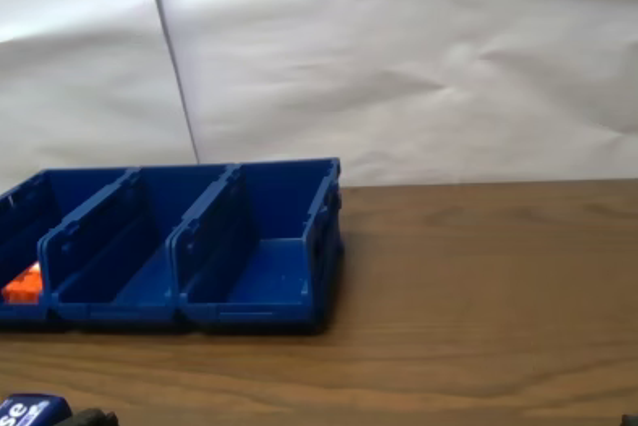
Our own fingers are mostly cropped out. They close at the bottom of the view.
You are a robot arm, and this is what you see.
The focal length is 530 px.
Q1. What's the sideways correction so the jaws line up with the blue candy pack? Use millimeters.
A1. For the blue candy pack: 206 millimetres left.

Q2. In this picture, how far from the camera is the blue candy pack? Use millimeters.
A2. About 310 millimetres.

